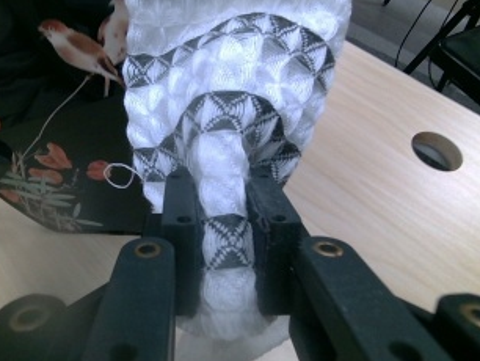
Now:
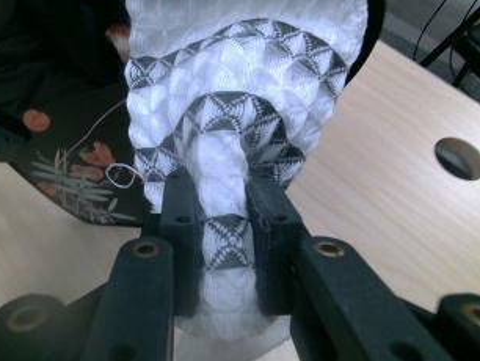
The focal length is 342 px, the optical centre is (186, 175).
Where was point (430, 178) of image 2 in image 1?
[409, 170]
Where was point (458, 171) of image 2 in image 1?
[436, 163]
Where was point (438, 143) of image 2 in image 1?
[415, 137]
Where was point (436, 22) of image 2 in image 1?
[414, 38]
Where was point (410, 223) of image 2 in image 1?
[392, 214]
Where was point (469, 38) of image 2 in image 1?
[444, 49]
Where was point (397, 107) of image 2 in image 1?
[374, 105]
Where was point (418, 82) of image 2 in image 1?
[392, 81]
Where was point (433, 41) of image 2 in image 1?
[411, 55]
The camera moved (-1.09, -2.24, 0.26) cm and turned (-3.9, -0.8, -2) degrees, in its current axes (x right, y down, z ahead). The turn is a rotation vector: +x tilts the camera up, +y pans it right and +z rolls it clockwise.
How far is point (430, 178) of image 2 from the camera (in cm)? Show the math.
In image 1: (409, 170)
Lens distortion: small
With the camera's turn undone = (409, 170) rotated by (3.9, 0.8, 2) degrees = (417, 154)
Disparity in y = 154 - 178 = -24 px
Pixels from centre = 154 - 175 = -21 px
Depth = (focal length × move down - pixels from centre × move ahead) / disparity = (342 × (-2.24) - (-21) × 0.26) / (-24) = (-766.08 - (-5.46)) / (-24) = -760.62 / (-24) = 31.7 cm
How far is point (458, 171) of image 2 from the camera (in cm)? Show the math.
In image 1: (436, 163)
Lens distortion: small
With the camera's turn undone = (436, 163) rotated by (3.9, 0.8, 2) degrees = (445, 148)
Disparity in y = 148 - 171 = -23 px
Pixels from centre = 148 - 175 = -27 px
Depth = (focal length × move down - pixels from centre × move ahead) / disparity = (342 × (-2.24) - (-27) × 0.26) / (-23) = (-766.08 - (-7.02)) / (-23) = -759.06 / (-23) = 33.0 cm
